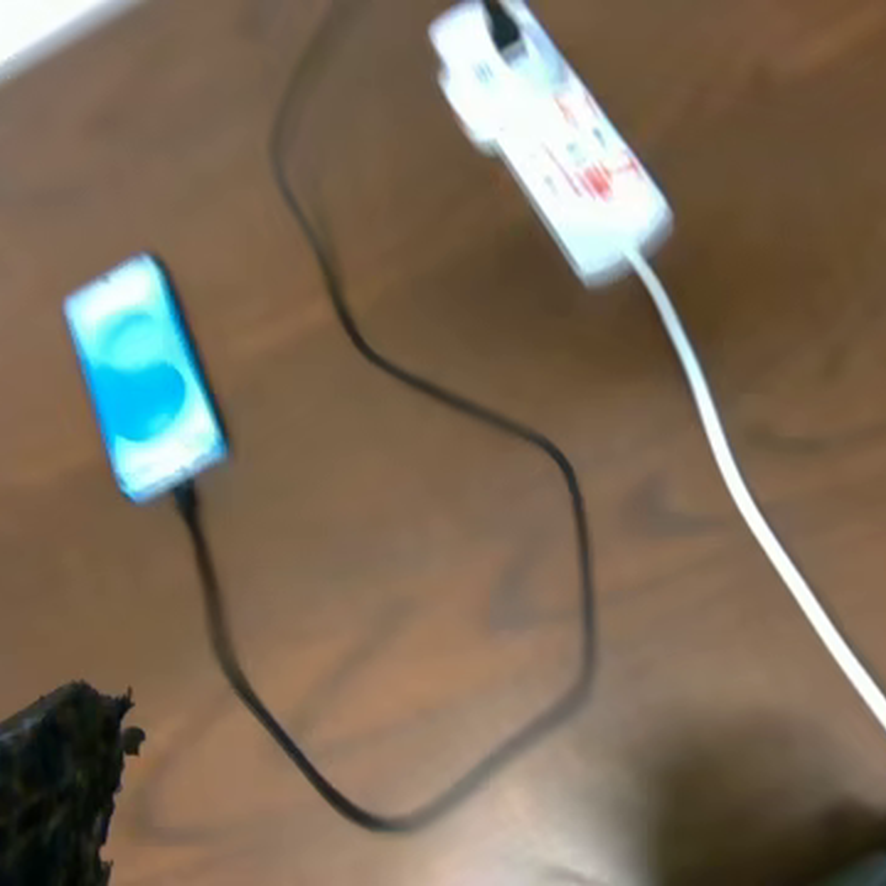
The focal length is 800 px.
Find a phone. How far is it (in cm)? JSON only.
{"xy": [148, 385], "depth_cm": 51.3}
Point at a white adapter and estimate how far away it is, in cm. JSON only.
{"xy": [530, 114], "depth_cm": 48.5}
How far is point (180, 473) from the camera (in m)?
0.497
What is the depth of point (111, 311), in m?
0.535
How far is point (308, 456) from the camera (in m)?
0.486
